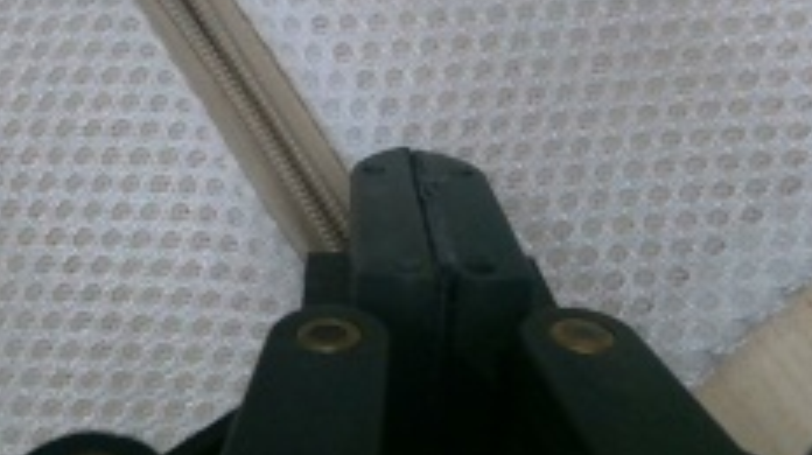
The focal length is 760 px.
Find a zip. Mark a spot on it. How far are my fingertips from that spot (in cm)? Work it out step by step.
Where the fingertips would meet: at (405, 215), depth ≈ 11.2 cm
Zip: at (292, 162), depth ≈ 11.6 cm
Ahead = object depth - fingertip depth = 11.6 - 11.2 = 0.4 cm
Right of the fingertips ≈ -1.7 cm
Down from the fingertips ≈ -0.8 cm
Distance = √(ahead² + right² + down²) = √(0.4² + (-1.7)² + (-0.8)²) = 1.9 cm
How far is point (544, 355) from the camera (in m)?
0.063
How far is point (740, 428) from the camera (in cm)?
10.8
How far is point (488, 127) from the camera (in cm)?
11.4
